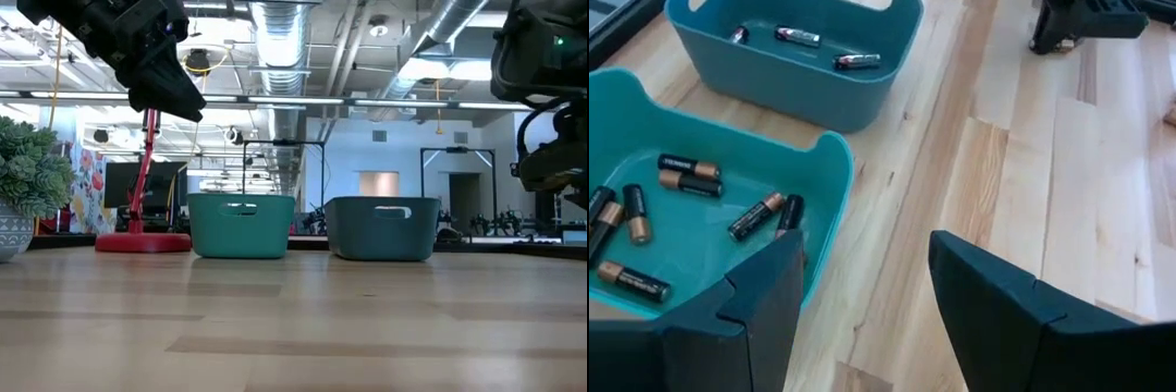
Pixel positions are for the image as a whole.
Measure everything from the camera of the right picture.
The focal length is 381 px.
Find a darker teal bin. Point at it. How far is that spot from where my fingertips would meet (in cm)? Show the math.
Where the fingertips would meet: at (869, 252), depth ≈ 11.0 cm
Darker teal bin: at (896, 23), depth ≈ 37.6 cm
Forward = object depth - fingertip depth = 37.6 - 11.0 = 26.6 cm
Right of the fingertips ≈ 5.2 cm
Down from the fingertips ≈ -18.0 cm
Distance = sqrt(forward^2 + right^2 + down^2) = sqrt(26.6^2 + 5.2^2 + (-18.0)^2) = 32.5 cm
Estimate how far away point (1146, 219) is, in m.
0.34
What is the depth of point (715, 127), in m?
0.29
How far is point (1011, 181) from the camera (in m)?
0.35
